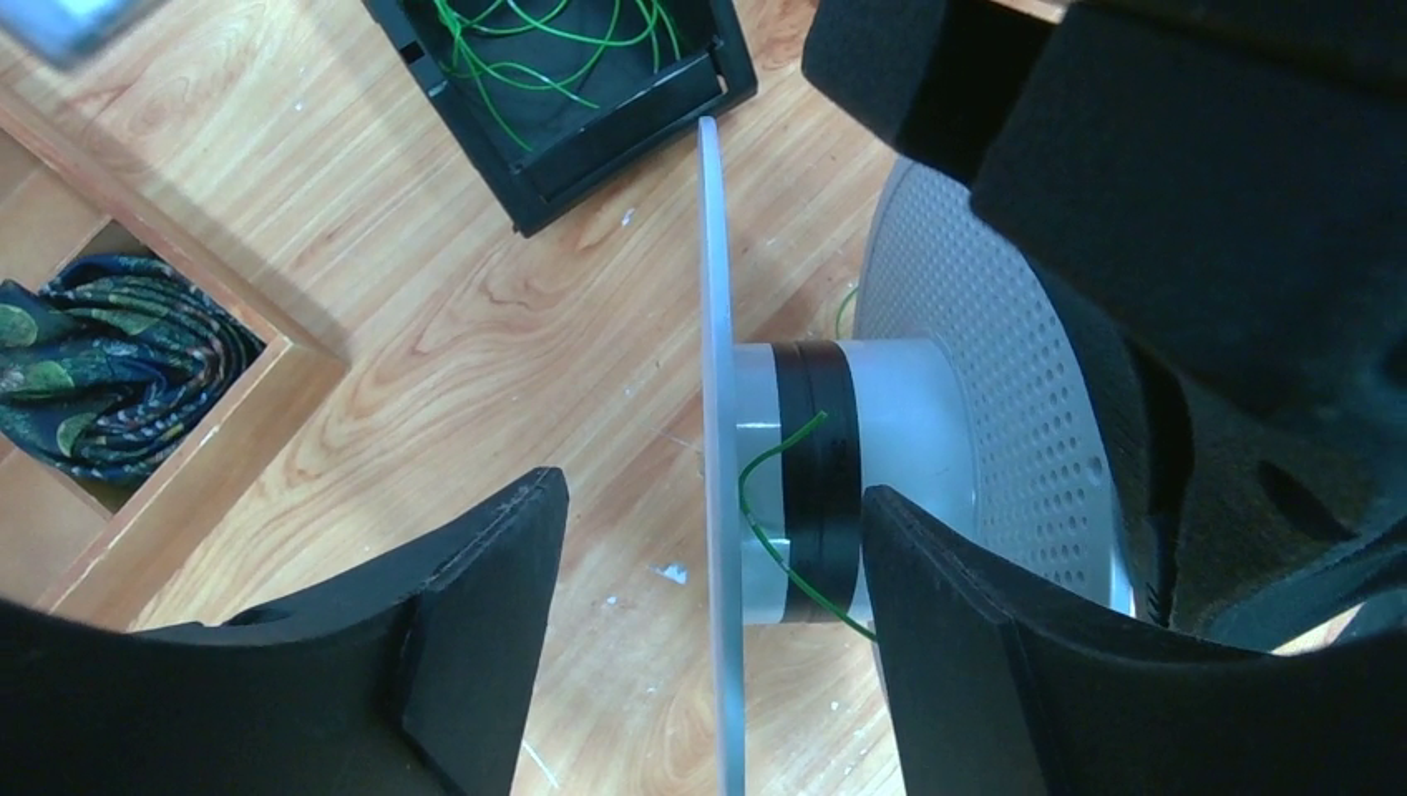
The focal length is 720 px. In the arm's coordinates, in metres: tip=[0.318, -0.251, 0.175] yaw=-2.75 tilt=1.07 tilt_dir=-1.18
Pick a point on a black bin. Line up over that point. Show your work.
Black bin: pixel (569, 82)
Going straight down, the gripper lands at: (715, 523)
Error right in the image ≈ -0.072 m
Error up in the image ≈ 0.201 m
Image right, in the arm's axes = (cos(yaw), sin(yaw)) = (cos(-2.75), sin(-2.75)) = (-0.924, -0.382)
Image up, in the arm's axes = (-sin(yaw), cos(yaw)) = (0.382, -0.924)
Move = error right × image right + error up × image up = -0.072 × (-0.924, -0.382) + 0.201 × (0.382, -0.924) = (0.143, -0.158) m
New position = tip + move = (0.318, -0.251) + (0.143, -0.158) = (0.461, -0.409) m
Distance to move = √(0.143² + (-0.158)²) = 0.213 m
Lined up to begin with (within 0.02 m)? 0.213 ≥ 0.02, so no
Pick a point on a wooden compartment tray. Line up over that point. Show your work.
Wooden compartment tray: pixel (100, 543)
Going straight down, the gripper lands at: (715, 523)
Error right in the image ≈ -0.222 m
Error up in the image ≈ -0.013 m
Image right, in the arm's axes = (cos(yaw), sin(yaw)) = (cos(-2.75), sin(-2.75)) = (-0.924, -0.382)
Image up, in the arm's axes = (-sin(yaw), cos(yaw)) = (0.382, -0.924)
Move = error right × image right + error up × image up = -0.222 × (-0.924, -0.382) + (-0.013) × (0.382, -0.924) = (0.200, 0.097) m
New position = tip + move = (0.318, -0.251) + (0.200, 0.097) = (0.518, -0.154) m
Distance to move = √(0.200² + 0.097²) = 0.222 m
Lined up to begin with (within 0.02 m)? 0.222 ≥ 0.02, so no
